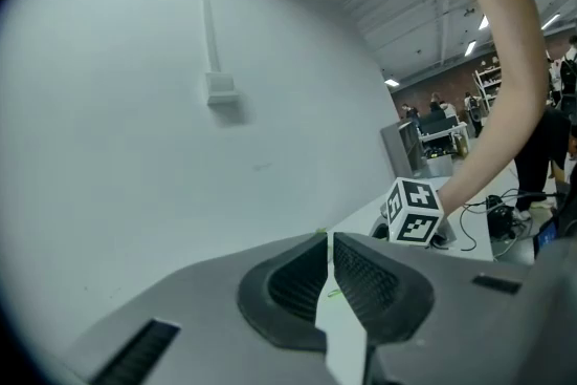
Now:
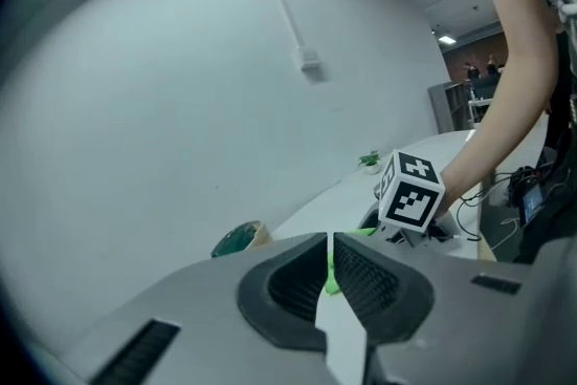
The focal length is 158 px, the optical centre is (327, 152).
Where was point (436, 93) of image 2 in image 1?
[389, 134]
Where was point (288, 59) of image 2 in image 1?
[190, 89]
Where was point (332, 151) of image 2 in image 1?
[255, 233]
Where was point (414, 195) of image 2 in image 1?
moved
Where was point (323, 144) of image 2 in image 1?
[238, 224]
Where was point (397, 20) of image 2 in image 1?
[346, 57]
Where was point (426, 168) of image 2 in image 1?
moved
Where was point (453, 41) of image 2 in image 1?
[397, 84]
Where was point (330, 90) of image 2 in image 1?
[252, 138]
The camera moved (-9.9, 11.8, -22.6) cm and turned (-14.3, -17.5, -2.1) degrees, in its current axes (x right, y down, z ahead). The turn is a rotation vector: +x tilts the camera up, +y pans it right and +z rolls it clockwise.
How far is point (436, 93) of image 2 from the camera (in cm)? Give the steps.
In image 1: (389, 134)
Lens distortion: too large to triangulate
Depth ≈ 117.8 cm
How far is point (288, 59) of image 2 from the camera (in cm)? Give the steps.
In image 1: (190, 89)
Lens distortion: too large to triangulate
Depth ≈ 62.2 cm
